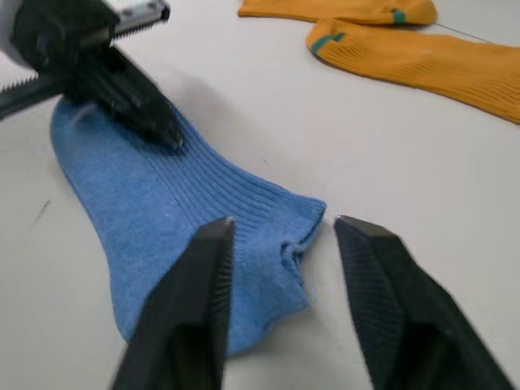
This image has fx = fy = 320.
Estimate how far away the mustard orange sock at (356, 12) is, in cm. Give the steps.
Physical span ≈ 18.9 cm
Endpoints: (239, 12), (435, 12)
Span in the image = 435 − 239 = 196 px
Distance = focal length × physical span / span in the image = 320 × 18.9 / 196 = 30.9 cm
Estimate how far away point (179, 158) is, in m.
0.18
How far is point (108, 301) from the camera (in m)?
0.14
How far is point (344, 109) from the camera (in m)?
0.21
